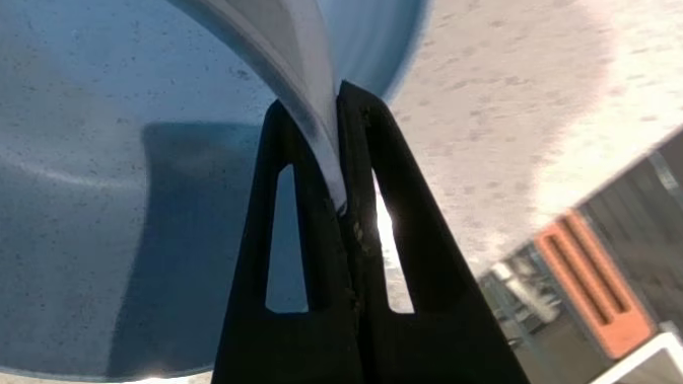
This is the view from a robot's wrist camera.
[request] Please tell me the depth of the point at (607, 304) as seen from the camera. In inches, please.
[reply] 22.4 inches
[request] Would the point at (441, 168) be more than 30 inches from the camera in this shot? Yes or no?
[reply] No
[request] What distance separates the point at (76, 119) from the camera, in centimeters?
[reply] 17.7 centimeters
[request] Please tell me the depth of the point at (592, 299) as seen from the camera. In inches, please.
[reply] 22.5 inches
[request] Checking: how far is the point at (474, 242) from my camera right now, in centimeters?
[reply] 27.0 centimeters
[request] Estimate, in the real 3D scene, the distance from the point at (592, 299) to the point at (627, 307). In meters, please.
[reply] 0.028 meters
